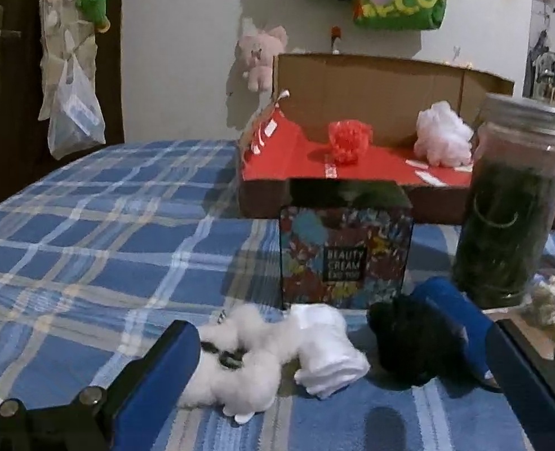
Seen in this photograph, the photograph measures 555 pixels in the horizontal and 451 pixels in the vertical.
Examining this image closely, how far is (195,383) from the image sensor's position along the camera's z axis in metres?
0.134

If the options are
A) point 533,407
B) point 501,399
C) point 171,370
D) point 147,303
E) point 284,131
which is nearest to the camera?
point 533,407

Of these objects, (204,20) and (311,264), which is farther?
(204,20)

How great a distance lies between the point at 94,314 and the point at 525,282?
265 mm

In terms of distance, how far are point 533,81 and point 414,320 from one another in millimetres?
1527

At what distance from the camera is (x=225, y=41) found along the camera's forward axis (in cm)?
124.2

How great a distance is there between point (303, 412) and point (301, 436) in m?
0.012

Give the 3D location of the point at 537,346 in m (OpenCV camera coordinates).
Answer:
(0.132, 0.065, 0.134)

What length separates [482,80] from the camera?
0.429 m

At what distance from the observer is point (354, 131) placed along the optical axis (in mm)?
397

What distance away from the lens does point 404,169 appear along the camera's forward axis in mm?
404

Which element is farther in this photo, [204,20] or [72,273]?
[204,20]

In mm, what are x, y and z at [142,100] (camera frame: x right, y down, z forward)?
(-626, -546, 1401)

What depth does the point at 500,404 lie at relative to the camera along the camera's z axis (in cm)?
11.9

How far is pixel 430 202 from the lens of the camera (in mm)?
260

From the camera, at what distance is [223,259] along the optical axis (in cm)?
23.8

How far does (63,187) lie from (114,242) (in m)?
0.198

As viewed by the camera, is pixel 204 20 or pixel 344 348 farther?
pixel 204 20

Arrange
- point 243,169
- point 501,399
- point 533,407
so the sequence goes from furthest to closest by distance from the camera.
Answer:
1. point 243,169
2. point 501,399
3. point 533,407

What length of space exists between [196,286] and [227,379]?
0.089 metres

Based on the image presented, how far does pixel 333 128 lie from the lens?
407 millimetres

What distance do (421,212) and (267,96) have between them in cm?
117.8

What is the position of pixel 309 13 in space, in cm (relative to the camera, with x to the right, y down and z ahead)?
(9.0, -80.9, 114.1)
